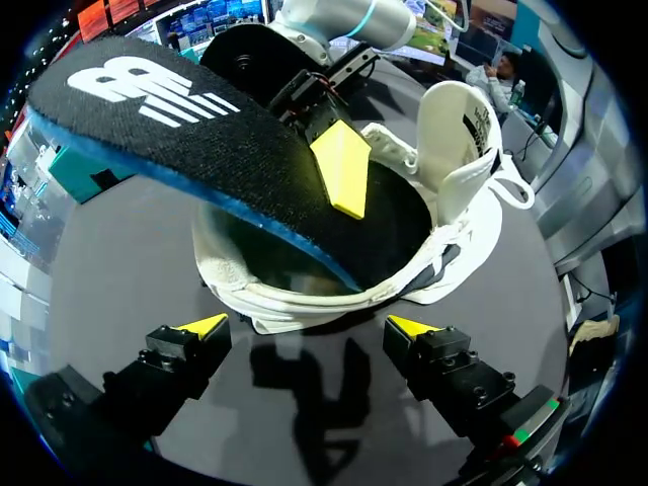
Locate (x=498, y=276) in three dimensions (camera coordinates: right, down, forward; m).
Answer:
(0.219, 0.042, 0.187)

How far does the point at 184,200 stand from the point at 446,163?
28.5 cm

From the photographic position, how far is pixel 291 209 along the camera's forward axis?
0.066 m

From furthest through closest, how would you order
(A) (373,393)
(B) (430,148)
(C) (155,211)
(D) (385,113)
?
(D) (385,113), (C) (155,211), (A) (373,393), (B) (430,148)

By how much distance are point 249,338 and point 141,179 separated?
0.328 metres

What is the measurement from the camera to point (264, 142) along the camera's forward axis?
0.065m

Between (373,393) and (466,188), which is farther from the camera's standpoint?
(373,393)

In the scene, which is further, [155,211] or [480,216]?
[155,211]

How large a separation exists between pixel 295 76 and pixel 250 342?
0.214 m

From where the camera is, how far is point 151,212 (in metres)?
0.233

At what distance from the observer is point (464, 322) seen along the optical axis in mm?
169

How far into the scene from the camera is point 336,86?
4.58 inches

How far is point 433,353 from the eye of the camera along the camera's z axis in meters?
0.060

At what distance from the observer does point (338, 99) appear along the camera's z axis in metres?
0.115

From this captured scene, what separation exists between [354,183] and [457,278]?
146 mm

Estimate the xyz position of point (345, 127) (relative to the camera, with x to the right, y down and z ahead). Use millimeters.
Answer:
(13, -51, 85)

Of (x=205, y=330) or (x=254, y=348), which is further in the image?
(x=254, y=348)

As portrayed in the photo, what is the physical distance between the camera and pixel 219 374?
152 mm

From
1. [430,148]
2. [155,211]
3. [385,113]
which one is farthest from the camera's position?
[385,113]

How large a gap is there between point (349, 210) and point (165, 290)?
21.4 cm

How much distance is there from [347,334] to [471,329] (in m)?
0.132

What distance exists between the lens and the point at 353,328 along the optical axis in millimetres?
175

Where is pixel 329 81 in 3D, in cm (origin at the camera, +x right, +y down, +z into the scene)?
(0.8, -10.6, 11.2)
